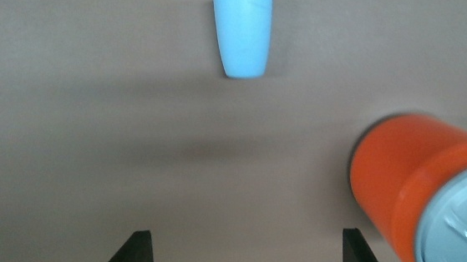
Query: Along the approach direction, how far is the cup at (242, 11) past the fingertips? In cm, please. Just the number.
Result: 24.8
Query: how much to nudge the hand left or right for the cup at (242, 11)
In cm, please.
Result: left 1.9
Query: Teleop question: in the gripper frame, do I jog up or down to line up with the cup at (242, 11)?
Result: up
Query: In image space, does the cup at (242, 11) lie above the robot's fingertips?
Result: yes
